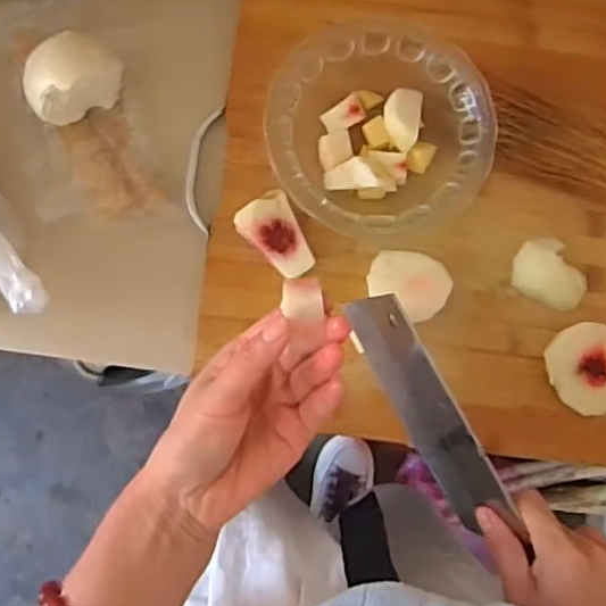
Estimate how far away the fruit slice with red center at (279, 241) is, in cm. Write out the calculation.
Opposite edges: (255, 198), (293, 280)
True size ≈ 6.8 cm
Apparent size = √((293 - 255)² + (280 - 198)²) = 90 px
Focal length ≈ 700 px
Depth = focal length · true size / apparent size = 700 · 6.8 / 90 = 52.9 cm
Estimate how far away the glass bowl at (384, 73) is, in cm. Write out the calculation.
Opposite edges: (264, 129), (497, 129)
True size ≈ 17.6 cm
Apparent size = 497 - 264 = 233 px
Depth = focal length · true size / apparent size = 700 · 17.6 / 233 = 52.9 cm
